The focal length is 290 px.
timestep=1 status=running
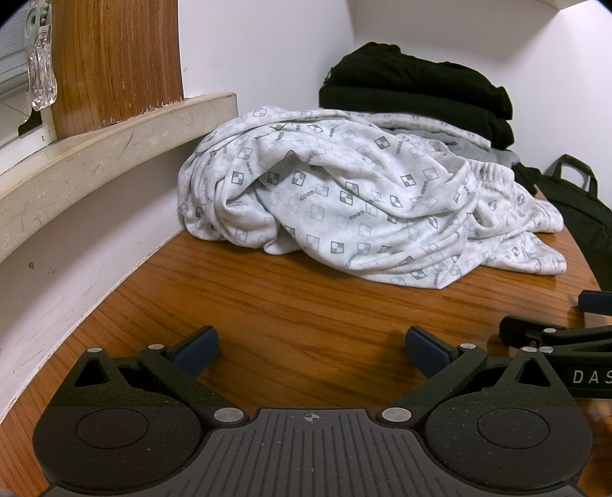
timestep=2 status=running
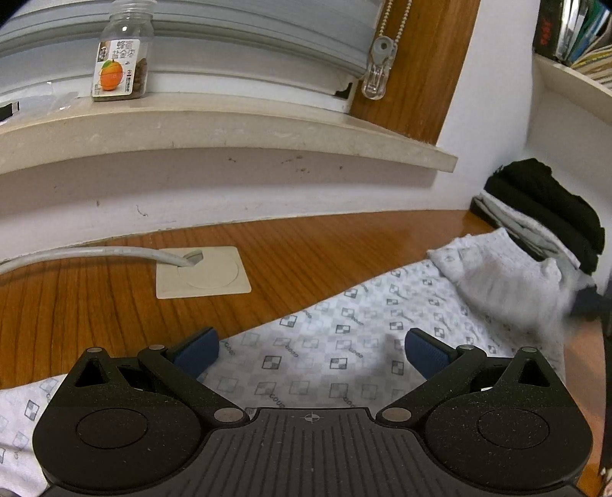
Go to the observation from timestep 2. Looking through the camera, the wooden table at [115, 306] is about fifteen centimetres away.
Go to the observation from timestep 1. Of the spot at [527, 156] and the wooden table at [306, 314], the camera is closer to the wooden table at [306, 314].
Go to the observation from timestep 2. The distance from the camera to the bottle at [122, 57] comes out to thirteen centimetres.
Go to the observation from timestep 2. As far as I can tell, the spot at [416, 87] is thirty centimetres from the camera.
